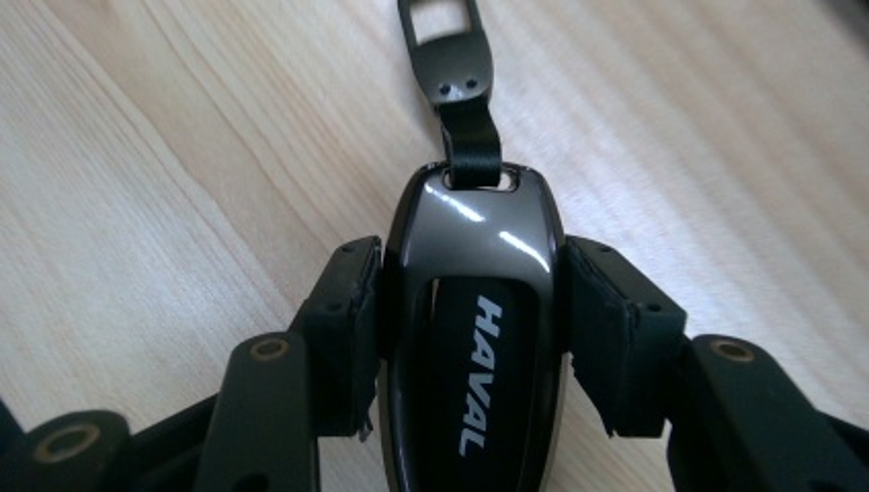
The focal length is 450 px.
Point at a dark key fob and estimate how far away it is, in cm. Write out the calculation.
Location: (472, 380)
Endpoints: (386, 328), (558, 328)
Size in the image = 558 - 386 = 172 px
Actual size ≈ 3.3 cm
Depth = focal length · actual size / size in the image = 450 · 3.3 / 172 = 8.6 cm
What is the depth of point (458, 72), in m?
0.117
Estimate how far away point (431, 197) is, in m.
0.084
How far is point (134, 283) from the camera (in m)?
0.133
